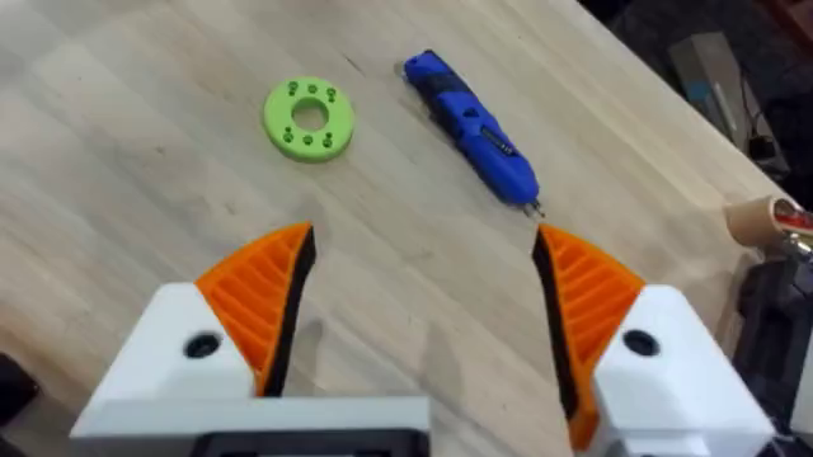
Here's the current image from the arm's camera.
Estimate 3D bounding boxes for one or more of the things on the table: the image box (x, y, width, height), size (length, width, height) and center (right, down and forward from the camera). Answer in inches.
- green plastic ring: [263, 77, 91, 85]; [3.5, 3.5, 0.8]; [-3.9, -4.3, 18.8] in
- blue utility knife: [404, 50, 137, 163]; [8.3, 1.7, 1.7]; [2.8, -4.0, 20.1] in

